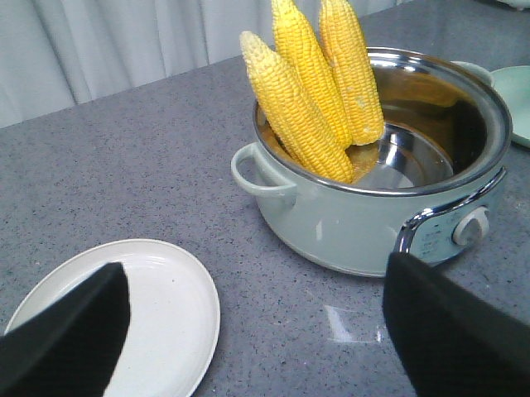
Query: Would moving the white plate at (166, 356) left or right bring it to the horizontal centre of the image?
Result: Right
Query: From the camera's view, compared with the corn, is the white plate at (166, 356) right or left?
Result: Left
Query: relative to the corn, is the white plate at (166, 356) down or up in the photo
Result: Down
